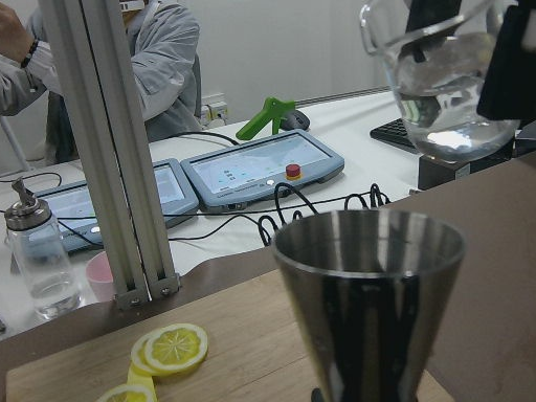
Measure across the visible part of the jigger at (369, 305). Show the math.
Physical size ≈ 3.1 cm
Edge pixels: (293, 305), (445, 305)
Size in pixels = 445 - 293 = 152 px
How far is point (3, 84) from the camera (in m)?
1.288
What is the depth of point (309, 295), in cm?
9.5
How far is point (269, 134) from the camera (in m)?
1.188
